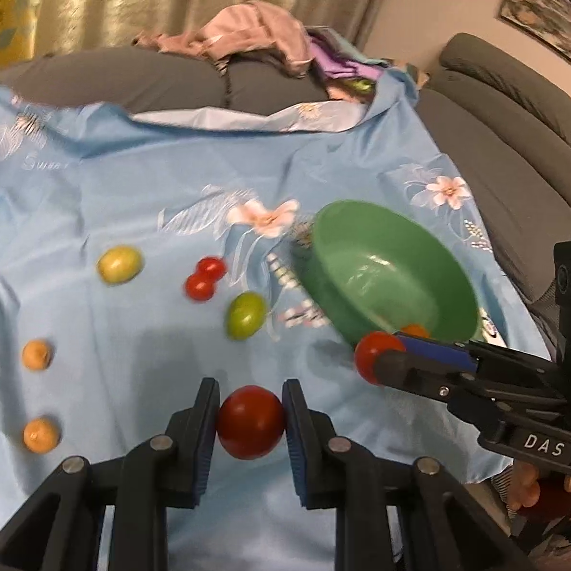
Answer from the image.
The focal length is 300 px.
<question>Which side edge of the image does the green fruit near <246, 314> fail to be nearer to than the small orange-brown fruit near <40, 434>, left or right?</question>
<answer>left</answer>
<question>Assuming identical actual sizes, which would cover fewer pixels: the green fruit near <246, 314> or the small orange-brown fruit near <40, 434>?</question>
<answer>the green fruit</answer>
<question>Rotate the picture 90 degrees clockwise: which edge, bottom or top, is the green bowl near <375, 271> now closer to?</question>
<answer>bottom</answer>
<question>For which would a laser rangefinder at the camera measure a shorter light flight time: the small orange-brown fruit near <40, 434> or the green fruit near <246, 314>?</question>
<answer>the small orange-brown fruit</answer>
